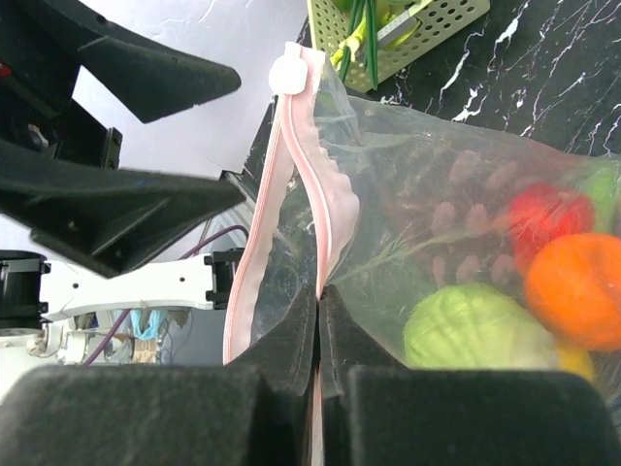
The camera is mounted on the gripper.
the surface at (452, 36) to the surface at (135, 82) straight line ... 15 inches.
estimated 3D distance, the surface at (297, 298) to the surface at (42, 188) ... 5 inches.
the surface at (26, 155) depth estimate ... 7 inches.
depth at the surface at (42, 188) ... 7 inches.
